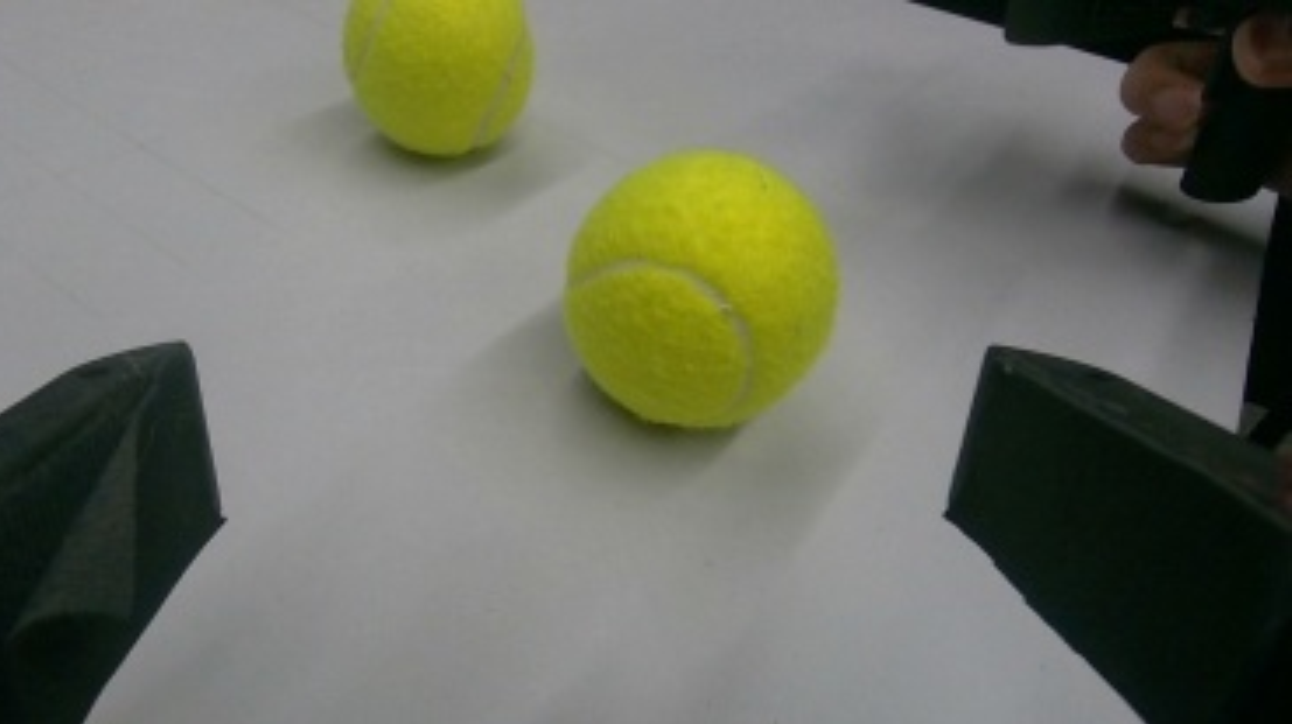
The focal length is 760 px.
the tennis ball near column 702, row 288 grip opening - 6.1cm
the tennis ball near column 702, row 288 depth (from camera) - 15.7cm
